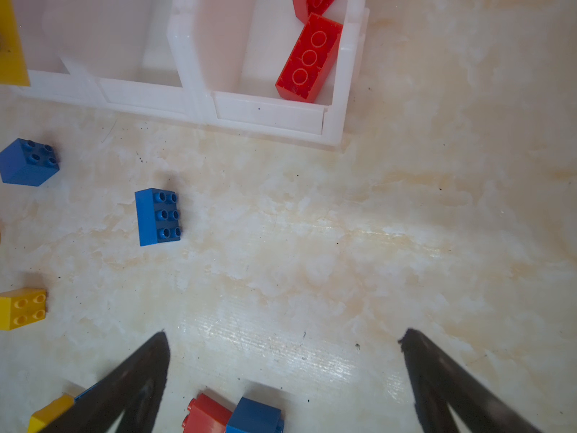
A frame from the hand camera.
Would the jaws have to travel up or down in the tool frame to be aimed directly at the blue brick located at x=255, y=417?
Down.
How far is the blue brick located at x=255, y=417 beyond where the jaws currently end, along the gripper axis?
4.7 cm.
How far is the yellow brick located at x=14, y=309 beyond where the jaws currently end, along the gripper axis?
12.4 cm.
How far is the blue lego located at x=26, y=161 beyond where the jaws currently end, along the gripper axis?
19.4 cm.
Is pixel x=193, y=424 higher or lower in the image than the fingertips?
Lower.
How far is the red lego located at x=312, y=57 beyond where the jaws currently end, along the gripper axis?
17.5 cm.
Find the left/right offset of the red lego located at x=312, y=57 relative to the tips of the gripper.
2.6 cm right.
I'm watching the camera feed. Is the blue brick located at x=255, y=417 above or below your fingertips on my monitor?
Below.
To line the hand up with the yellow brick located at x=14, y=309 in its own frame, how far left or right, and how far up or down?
28.4 cm left / 11.7 cm down.
